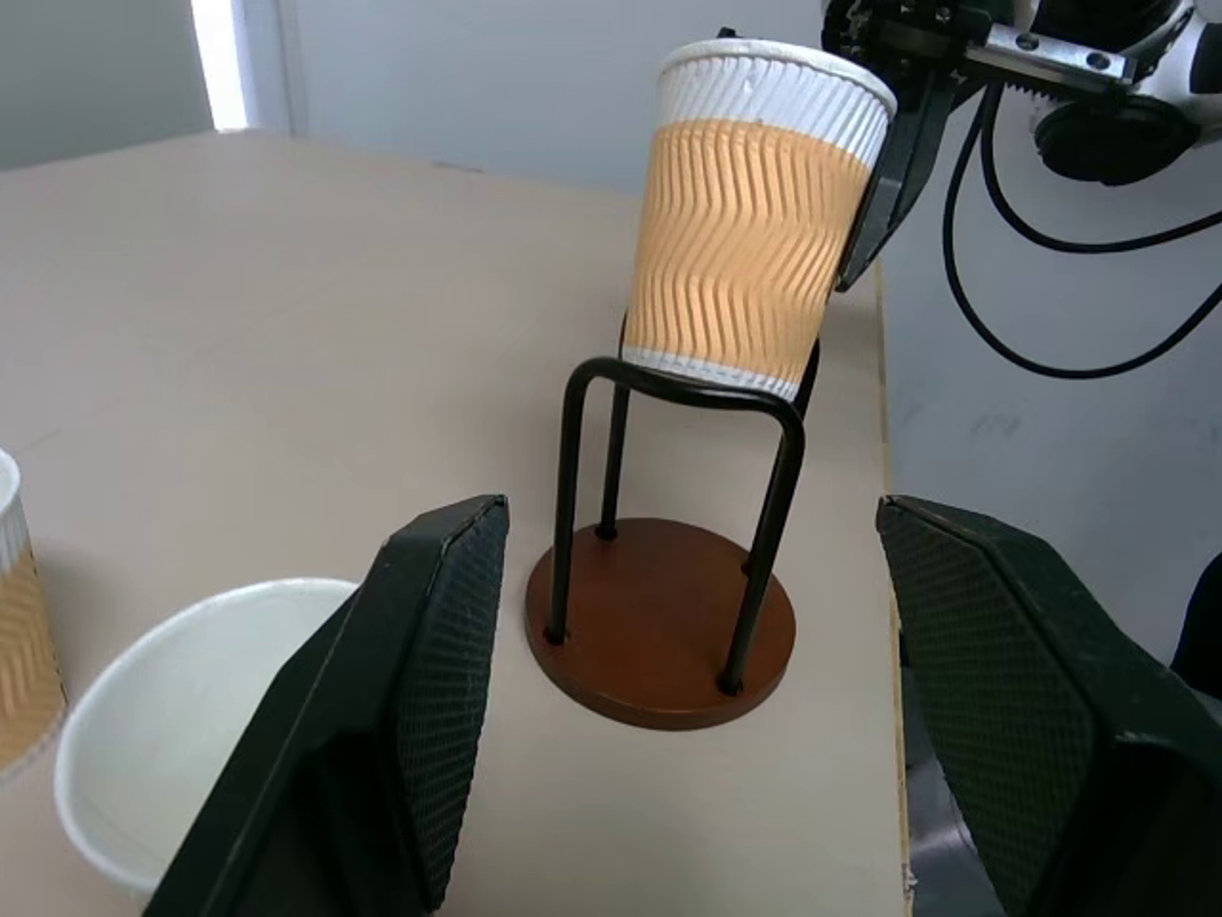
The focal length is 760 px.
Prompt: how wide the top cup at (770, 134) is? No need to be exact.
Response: I'd say 0.06 m.

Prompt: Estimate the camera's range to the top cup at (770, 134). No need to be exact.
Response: Around 0.19 m.

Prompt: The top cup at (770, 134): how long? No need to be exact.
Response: Best guess, 0.09 m.

